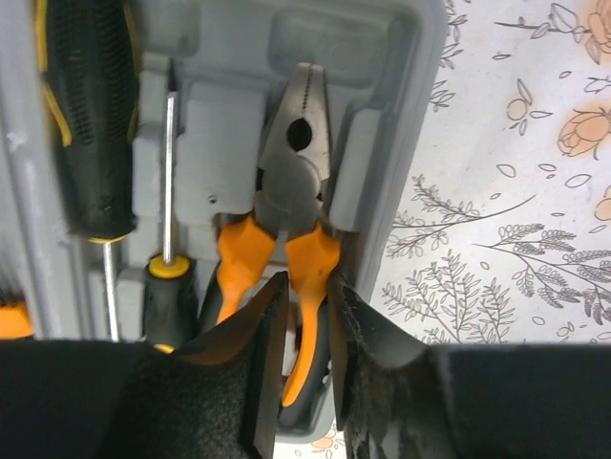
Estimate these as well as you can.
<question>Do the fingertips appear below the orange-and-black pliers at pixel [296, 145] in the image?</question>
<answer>Yes.</answer>
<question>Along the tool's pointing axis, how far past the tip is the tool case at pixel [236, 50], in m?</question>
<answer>0.048 m.</answer>
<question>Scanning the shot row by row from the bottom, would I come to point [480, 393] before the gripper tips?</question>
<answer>Yes.</answer>
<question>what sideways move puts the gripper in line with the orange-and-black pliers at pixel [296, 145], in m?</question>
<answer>0.004 m to the left.</answer>
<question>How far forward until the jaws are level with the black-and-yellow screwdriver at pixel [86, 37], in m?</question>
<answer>0.027 m.</answer>
